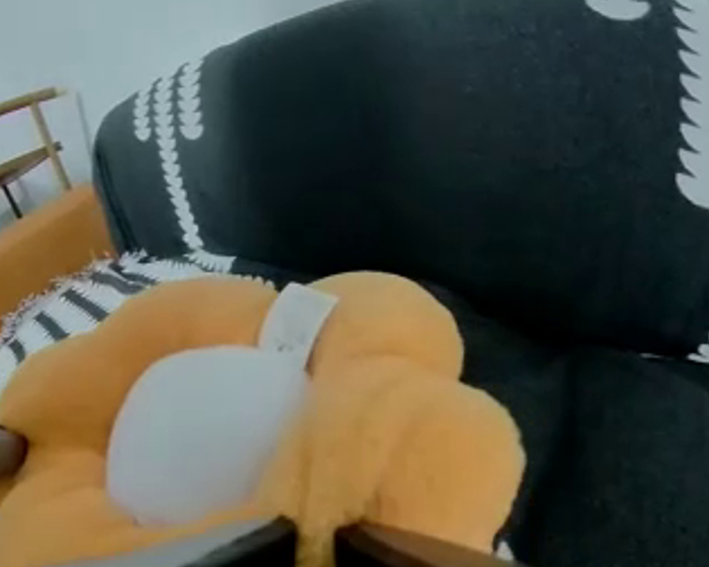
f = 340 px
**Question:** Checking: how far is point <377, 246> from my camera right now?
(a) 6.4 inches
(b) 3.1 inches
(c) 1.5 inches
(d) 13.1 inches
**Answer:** (d) 13.1 inches

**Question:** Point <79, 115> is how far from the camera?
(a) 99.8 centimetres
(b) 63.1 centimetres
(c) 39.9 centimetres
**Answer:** (b) 63.1 centimetres

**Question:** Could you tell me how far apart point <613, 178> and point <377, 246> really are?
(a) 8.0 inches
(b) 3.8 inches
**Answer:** (a) 8.0 inches

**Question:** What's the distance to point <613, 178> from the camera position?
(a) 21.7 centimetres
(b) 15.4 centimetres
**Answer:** (a) 21.7 centimetres

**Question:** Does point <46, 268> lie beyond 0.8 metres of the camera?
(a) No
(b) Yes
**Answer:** (a) No

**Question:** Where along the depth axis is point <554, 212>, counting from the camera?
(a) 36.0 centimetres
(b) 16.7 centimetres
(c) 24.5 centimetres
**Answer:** (c) 24.5 centimetres

